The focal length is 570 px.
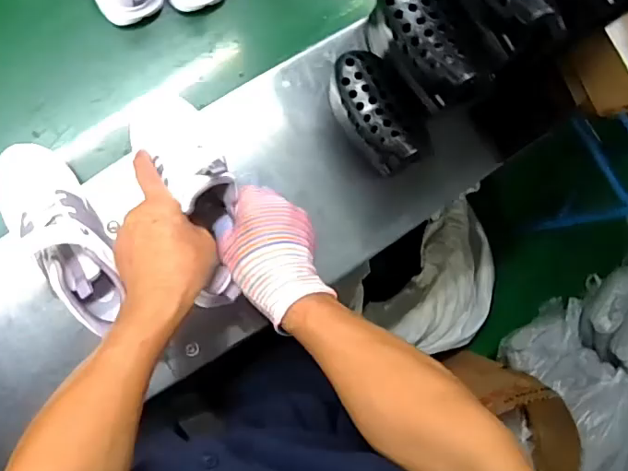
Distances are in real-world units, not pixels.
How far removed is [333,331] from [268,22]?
403 millimetres

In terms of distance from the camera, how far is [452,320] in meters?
1.298

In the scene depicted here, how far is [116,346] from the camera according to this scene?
0.380 m

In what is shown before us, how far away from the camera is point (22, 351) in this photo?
540mm

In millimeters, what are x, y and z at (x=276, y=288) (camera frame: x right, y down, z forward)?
(-32, 45, 486)

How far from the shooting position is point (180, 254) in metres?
0.445

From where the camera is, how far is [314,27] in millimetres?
673

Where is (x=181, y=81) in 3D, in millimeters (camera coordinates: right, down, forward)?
(-145, -177, 615)

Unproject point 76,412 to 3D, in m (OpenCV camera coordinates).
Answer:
(-0.153, 0.118, 0.335)

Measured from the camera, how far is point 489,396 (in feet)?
3.573

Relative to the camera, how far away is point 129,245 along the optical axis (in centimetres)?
45.6

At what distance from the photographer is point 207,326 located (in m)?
0.638

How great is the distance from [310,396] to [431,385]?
20.0 cm

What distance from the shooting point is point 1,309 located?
0.534 metres
